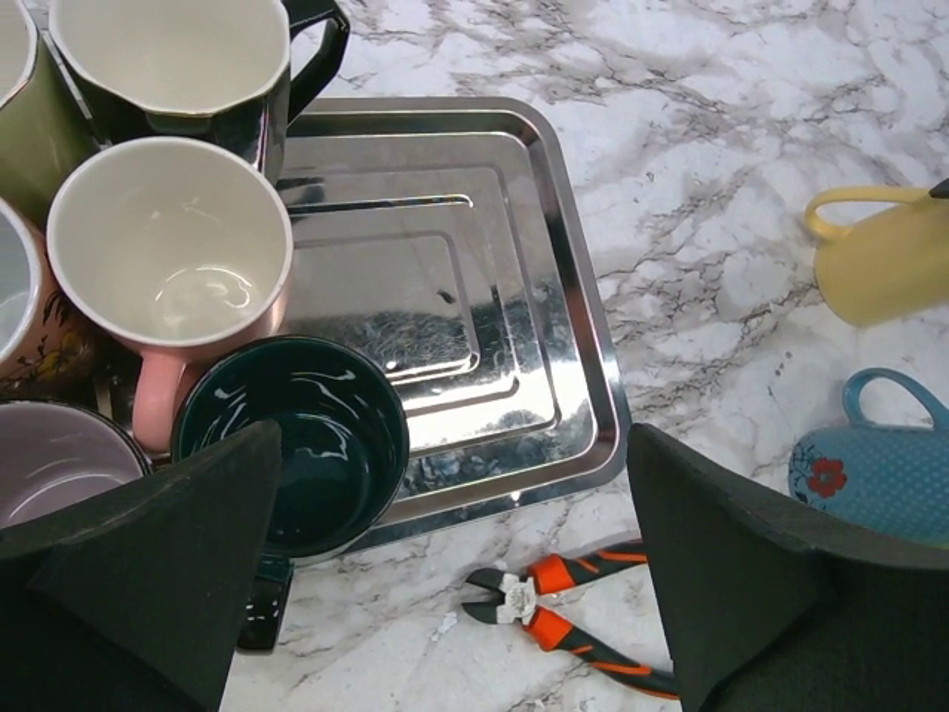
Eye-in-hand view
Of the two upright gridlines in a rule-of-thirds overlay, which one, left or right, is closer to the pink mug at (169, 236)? Left
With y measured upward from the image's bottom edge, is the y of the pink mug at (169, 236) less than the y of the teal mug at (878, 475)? No
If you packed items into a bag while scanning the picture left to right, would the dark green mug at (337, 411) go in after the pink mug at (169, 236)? Yes
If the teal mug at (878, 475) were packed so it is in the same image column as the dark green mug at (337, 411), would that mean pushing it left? Yes
